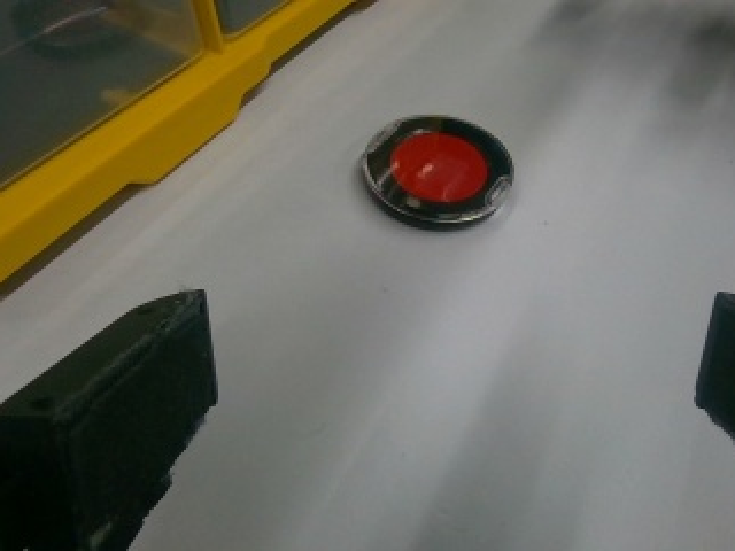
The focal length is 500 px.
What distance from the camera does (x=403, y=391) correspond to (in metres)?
0.154

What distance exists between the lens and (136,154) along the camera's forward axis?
189 millimetres

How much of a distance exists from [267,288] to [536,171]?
125mm

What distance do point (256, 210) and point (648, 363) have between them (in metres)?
0.153

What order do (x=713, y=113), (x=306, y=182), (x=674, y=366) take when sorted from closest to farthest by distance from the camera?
(x=674, y=366) → (x=306, y=182) → (x=713, y=113)

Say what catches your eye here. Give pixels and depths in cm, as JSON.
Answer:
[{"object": "disc", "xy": [437, 171], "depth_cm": 19.9}]

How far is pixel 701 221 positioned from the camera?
7.70 inches

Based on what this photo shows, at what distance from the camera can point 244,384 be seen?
156 millimetres

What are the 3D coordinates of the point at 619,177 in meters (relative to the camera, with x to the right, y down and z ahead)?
(0.111, -0.043, 0.210)

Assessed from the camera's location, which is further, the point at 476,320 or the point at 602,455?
the point at 476,320

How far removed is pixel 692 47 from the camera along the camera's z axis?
273 mm

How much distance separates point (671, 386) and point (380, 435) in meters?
0.096

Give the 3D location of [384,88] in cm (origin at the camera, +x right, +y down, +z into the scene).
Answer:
(0.9, -9.3, 24.6)

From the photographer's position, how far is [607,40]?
0.276 meters

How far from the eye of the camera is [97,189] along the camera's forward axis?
0.595ft

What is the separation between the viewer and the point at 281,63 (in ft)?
0.843

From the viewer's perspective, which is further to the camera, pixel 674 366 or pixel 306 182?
pixel 306 182

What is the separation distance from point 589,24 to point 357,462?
284mm
